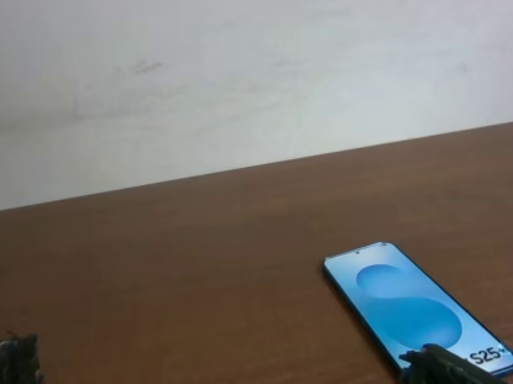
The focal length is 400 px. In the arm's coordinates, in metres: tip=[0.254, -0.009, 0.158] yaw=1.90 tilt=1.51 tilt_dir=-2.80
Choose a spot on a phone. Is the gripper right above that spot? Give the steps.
Phone: pixel (414, 316)
Where the gripper would land: below the picture
Gap right in the picture ≈ 0.121 m
Gap up in the picture ≈ 0.168 m
Picture right, in the arm's axes = (cos(yaw), sin(yaw)) = (cos(1.90), sin(1.90)) = (-0.323, 0.946)
Picture up, in the arm's axes = (-sin(yaw), cos(yaw)) = (-0.946, -0.323)
Move = gap right · picture right + gap up · picture up = 0.121 · (-0.323, 0.946) + 0.168 · (-0.946, -0.323) = (-0.198, 0.060) m
Goal = tip + move = (0.254, -0.009) + (-0.198, 0.060) = (0.056, 0.051) m
Distance to move = √((-0.198)² + 0.060²) = 0.207 m
Lined up (within 0.02 m)? 0.207 ≥ 0.02, so no
